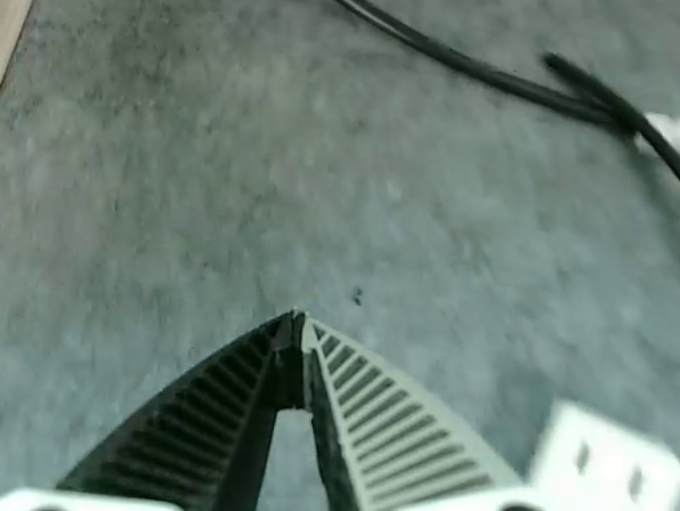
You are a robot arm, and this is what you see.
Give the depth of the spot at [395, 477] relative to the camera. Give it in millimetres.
86 mm

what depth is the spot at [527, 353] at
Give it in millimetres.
175 mm

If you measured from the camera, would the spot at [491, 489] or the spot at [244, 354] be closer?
the spot at [491, 489]

